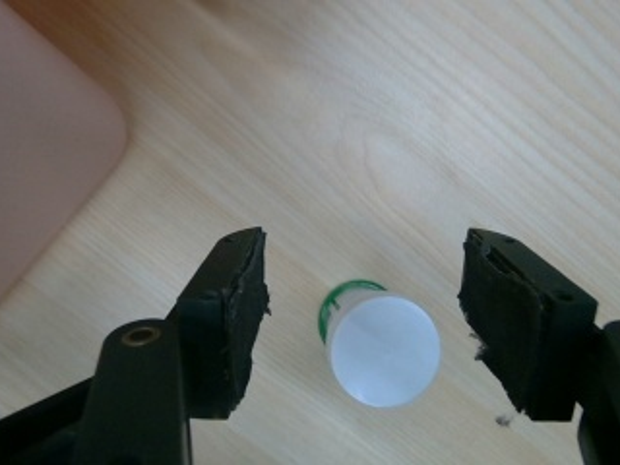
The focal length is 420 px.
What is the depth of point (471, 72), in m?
0.21
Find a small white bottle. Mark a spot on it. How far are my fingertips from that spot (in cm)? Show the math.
Where the fingertips would meet: pixel (360, 256), depth ≈ 11.2 cm
Small white bottle: pixel (382, 347), depth ≈ 14.8 cm
Ahead = object depth − fingertip depth = 14.8 − 11.2 = 3.6 cm
Right of the fingertips ≈ 1.1 cm
Down from the fingertips ≈ 3.4 cm
Total distance = √(ahead² + right² + down²) = √(3.6² + 1.1² + 3.4²) = 5.1 cm
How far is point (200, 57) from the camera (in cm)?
19.4
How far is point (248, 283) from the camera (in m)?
0.08
